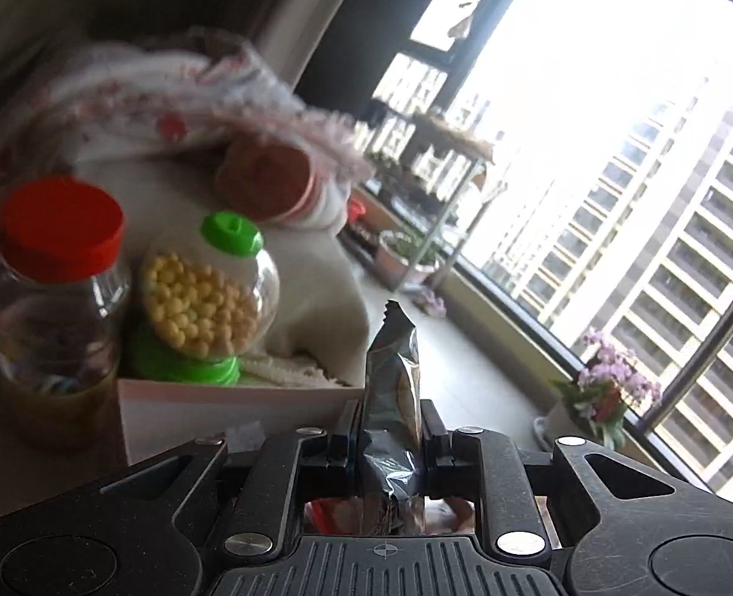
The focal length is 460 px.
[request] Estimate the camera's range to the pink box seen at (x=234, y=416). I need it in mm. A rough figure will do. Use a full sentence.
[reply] From the lens, the pink box seen at (x=234, y=416) is about 263 millimetres away.
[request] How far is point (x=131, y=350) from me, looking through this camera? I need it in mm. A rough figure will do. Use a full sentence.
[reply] As far as I can tell, point (x=131, y=350) is 240 millimetres from the camera.
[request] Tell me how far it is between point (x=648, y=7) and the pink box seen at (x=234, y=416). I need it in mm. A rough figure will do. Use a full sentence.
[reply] In the real scene, point (x=648, y=7) and the pink box seen at (x=234, y=416) are separated by 2839 millimetres, point to point.
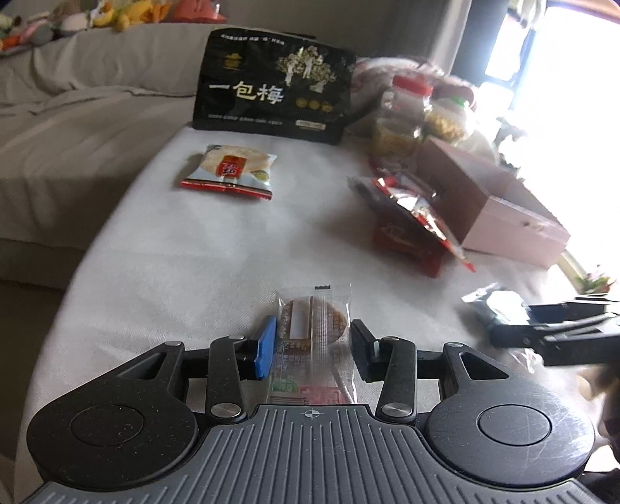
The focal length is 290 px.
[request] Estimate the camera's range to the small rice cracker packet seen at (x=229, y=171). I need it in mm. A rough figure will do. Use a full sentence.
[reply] From the lens, the small rice cracker packet seen at (x=229, y=171) is about 266 millimetres away.
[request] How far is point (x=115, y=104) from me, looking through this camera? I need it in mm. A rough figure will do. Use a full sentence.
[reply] As far as I can tell, point (x=115, y=104) is 612 millimetres from the camera.
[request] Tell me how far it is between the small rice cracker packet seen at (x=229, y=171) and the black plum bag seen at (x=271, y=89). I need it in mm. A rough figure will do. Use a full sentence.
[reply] In the real scene, the small rice cracker packet seen at (x=229, y=171) and the black plum bag seen at (x=271, y=89) are separated by 205 millimetres, point to point.
